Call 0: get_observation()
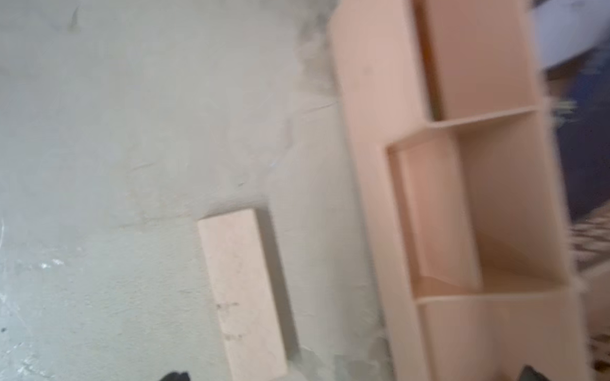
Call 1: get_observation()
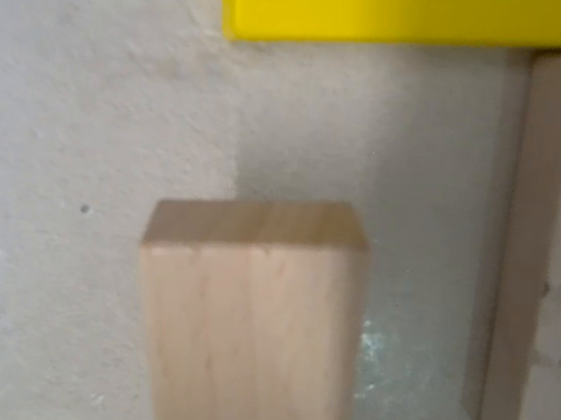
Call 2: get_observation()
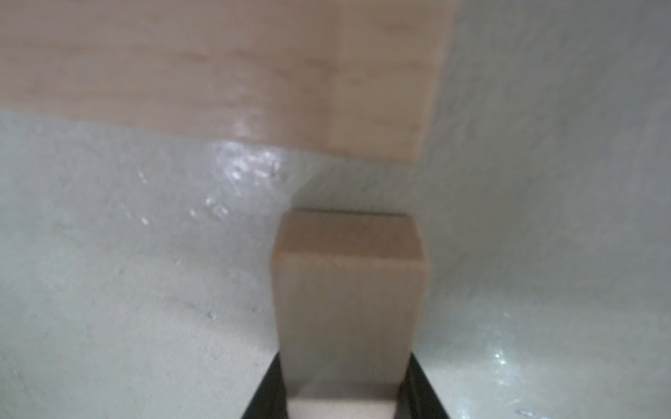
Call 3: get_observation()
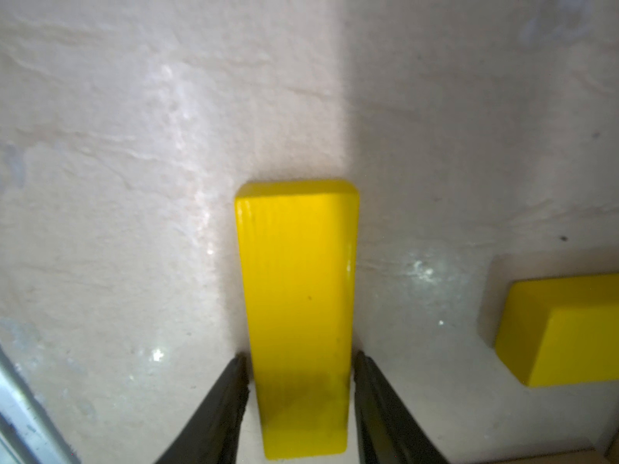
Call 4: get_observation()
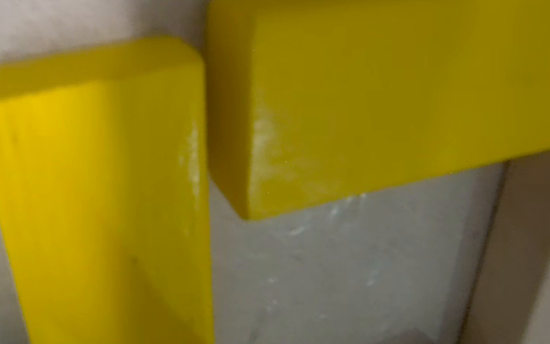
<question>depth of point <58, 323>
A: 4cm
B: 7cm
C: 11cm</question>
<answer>B</answer>
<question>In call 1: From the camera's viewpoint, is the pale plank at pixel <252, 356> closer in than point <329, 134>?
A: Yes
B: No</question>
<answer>A</answer>
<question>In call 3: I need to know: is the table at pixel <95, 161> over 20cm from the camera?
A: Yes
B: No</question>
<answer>B</answer>
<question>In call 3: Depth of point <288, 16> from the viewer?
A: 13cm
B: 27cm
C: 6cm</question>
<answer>C</answer>
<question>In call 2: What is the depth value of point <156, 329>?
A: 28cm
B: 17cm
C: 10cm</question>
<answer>C</answer>
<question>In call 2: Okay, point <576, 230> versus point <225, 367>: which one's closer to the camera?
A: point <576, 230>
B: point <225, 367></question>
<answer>A</answer>
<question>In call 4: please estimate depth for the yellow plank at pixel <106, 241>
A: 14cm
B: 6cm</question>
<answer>B</answer>
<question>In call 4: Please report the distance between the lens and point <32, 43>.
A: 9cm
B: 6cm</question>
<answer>B</answer>
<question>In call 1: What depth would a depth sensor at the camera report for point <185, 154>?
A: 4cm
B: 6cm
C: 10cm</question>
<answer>C</answer>
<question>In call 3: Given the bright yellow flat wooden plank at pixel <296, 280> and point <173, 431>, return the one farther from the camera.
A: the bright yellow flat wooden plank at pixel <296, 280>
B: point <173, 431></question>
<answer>B</answer>
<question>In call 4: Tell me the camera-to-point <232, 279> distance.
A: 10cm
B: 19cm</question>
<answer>A</answer>
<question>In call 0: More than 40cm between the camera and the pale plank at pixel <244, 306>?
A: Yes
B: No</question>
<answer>B</answer>
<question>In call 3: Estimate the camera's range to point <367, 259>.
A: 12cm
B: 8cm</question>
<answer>B</answer>
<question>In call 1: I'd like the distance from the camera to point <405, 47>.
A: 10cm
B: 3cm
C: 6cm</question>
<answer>A</answer>
